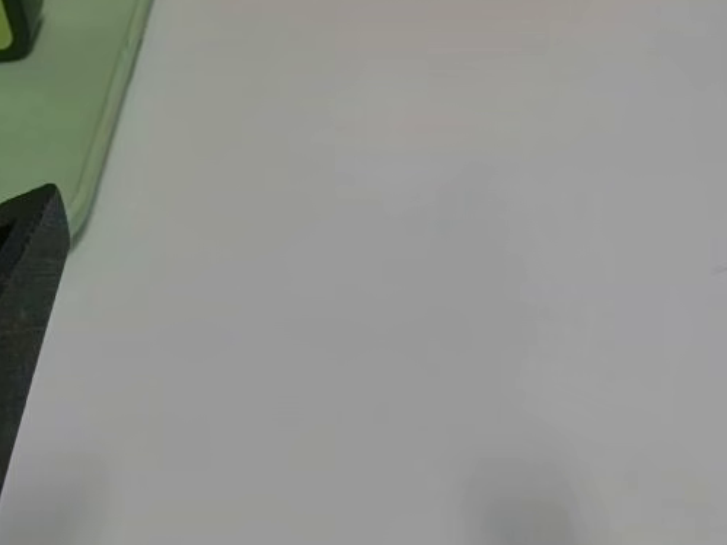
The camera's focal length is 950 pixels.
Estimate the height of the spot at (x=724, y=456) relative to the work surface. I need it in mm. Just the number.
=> 0
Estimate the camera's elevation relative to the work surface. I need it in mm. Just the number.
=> 185
